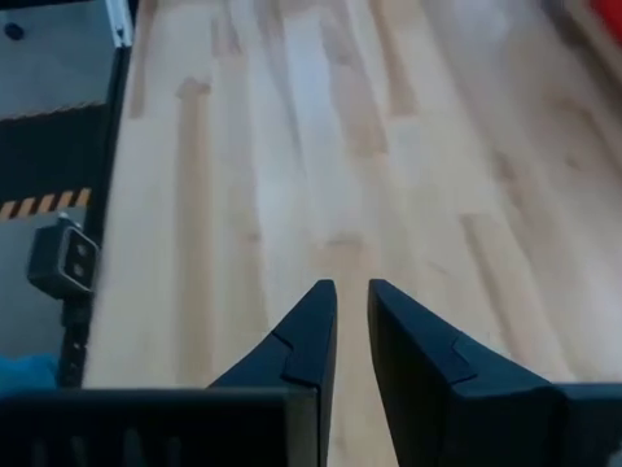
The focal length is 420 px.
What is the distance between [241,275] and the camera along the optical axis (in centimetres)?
36.0

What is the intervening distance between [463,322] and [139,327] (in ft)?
0.848

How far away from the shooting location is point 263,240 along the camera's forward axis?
377mm

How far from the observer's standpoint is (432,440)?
0.222 feet

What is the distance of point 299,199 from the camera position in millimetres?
398

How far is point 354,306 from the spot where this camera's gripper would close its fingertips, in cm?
23.7

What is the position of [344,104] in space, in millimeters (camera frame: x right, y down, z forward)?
(37, -141, 461)

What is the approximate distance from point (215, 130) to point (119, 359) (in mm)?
244

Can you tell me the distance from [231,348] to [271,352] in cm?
27.5

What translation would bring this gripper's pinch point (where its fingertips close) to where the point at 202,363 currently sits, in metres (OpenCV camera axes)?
(-0.096, 0.081, 0.214)

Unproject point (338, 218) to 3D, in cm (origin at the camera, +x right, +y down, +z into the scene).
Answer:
(2.6, -1.4, 38.5)

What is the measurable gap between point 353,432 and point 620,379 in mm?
201

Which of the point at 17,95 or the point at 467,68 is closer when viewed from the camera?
the point at 467,68

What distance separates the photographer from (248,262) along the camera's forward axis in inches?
14.42

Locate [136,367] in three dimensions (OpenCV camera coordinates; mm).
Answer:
(-133, 103, 324)

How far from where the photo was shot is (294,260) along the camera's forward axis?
1.200ft

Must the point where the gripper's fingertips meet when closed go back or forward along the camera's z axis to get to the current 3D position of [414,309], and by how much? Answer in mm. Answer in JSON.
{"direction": "back", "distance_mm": 22}

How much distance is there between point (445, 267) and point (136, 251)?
269 millimetres

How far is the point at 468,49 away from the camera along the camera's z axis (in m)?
0.499

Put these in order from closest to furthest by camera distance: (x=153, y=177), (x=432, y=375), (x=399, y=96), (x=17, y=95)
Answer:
(x=432, y=375), (x=153, y=177), (x=399, y=96), (x=17, y=95)

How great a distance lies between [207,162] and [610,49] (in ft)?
1.428

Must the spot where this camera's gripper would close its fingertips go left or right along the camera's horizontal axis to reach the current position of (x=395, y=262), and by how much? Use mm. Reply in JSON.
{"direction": "right", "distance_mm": 59}

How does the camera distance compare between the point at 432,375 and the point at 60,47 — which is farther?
the point at 60,47

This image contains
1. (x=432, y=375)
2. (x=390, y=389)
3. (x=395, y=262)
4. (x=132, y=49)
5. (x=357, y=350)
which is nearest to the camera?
(x=432, y=375)

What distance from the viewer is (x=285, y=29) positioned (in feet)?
1.757

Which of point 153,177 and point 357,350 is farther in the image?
point 153,177

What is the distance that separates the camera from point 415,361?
0.073m
